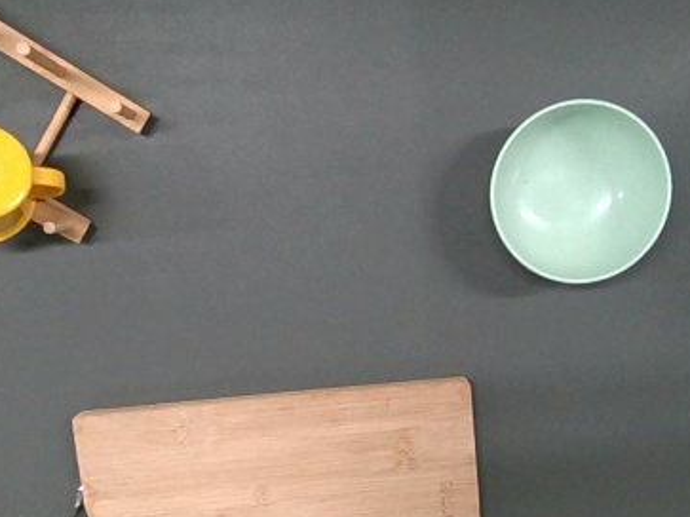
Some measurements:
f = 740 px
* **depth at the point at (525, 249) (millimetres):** 578
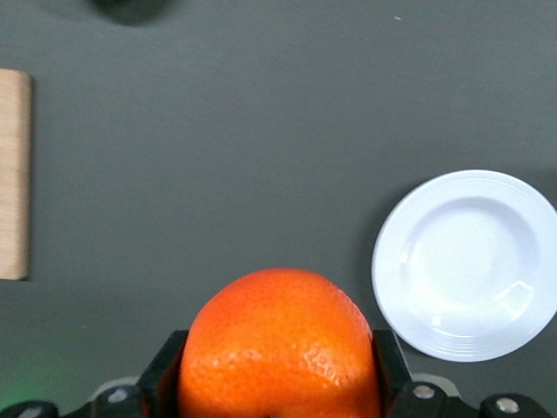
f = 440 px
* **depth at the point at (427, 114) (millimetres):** 490
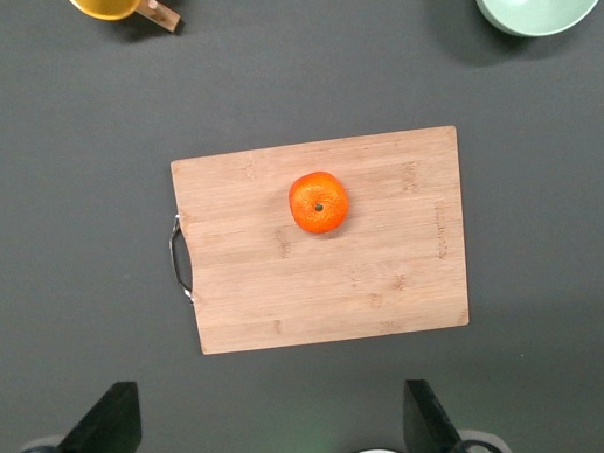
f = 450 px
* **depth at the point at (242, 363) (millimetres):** 571
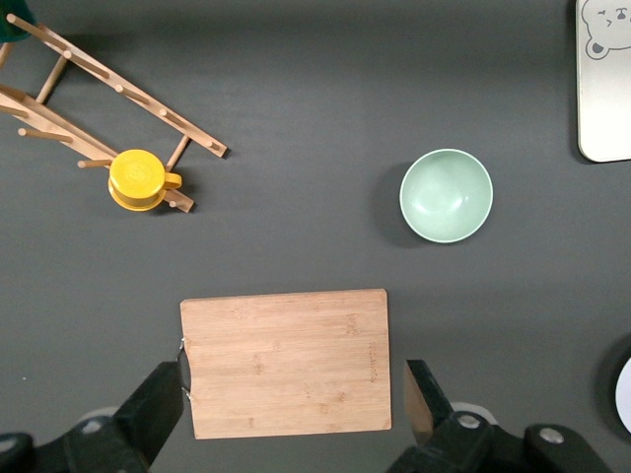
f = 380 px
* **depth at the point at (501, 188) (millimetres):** 604
